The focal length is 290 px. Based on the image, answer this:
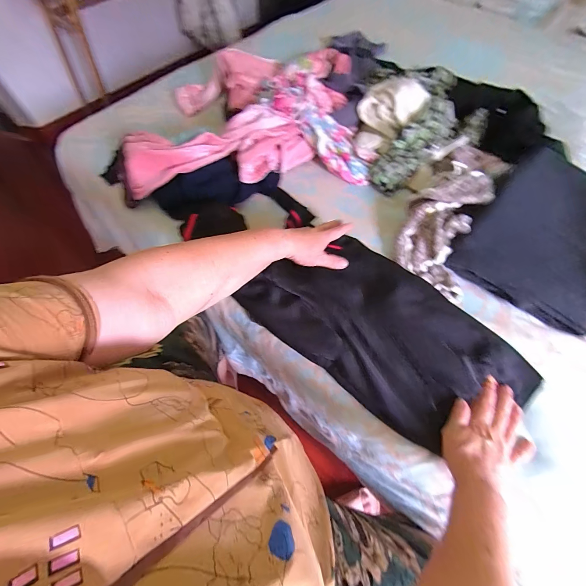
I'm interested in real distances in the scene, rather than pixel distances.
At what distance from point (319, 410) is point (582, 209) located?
611 millimetres

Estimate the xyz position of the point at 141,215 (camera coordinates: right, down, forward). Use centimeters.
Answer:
(-55.5, -28.3, 107.0)

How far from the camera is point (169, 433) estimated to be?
22.6cm

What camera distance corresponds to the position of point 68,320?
0.799 ft

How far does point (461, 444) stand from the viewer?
1.322 feet

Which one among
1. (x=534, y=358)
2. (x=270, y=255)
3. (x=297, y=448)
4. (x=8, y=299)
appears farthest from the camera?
(x=534, y=358)

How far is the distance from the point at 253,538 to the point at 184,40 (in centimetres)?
255.5

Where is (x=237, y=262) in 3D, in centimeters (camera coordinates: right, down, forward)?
(-8.0, -4.3, 42.0)

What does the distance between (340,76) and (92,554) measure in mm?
1029

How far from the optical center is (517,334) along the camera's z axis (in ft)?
1.732

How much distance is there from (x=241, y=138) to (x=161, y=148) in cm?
17.4

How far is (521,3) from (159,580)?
5.712 feet

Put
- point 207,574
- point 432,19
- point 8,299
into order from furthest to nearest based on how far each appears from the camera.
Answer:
1. point 432,19
2. point 8,299
3. point 207,574

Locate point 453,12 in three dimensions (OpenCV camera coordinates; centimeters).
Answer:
(62.7, -109.3, 114.0)

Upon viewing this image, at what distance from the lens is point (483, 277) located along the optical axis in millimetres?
522

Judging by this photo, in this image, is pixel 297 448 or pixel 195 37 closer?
pixel 297 448

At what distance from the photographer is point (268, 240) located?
45.6 cm

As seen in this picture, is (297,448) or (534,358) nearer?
(297,448)

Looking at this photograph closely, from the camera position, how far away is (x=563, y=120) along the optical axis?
2.583 feet

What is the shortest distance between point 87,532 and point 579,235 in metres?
0.767

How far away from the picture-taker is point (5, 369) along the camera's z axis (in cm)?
18.7

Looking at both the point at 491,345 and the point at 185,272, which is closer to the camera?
the point at 185,272

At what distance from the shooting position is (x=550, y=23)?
41.01 inches
